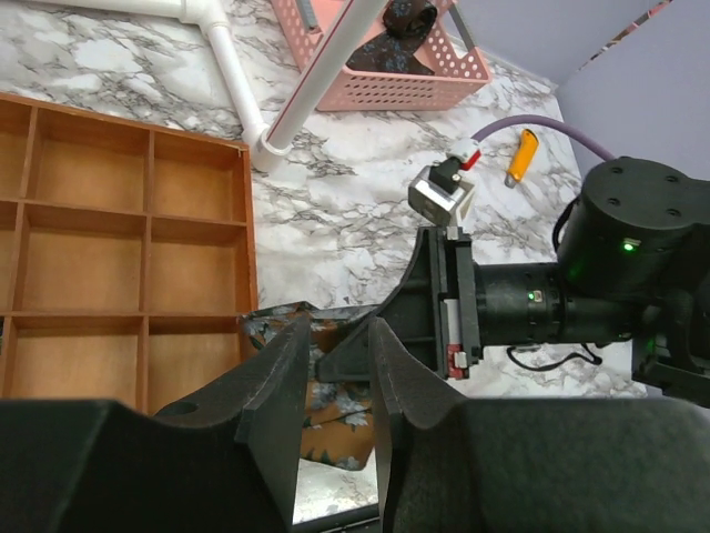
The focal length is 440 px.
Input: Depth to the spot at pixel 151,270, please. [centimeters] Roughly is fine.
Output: Roughly 38 cm
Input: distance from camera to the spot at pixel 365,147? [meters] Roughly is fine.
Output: Roughly 0.58 m
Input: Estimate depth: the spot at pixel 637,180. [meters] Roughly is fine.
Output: Roughly 0.23 m
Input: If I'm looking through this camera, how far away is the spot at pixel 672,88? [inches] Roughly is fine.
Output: Roughly 30 in
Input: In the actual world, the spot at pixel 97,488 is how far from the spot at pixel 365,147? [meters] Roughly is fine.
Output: Roughly 0.58 m
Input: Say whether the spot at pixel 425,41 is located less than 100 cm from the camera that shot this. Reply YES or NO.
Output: YES
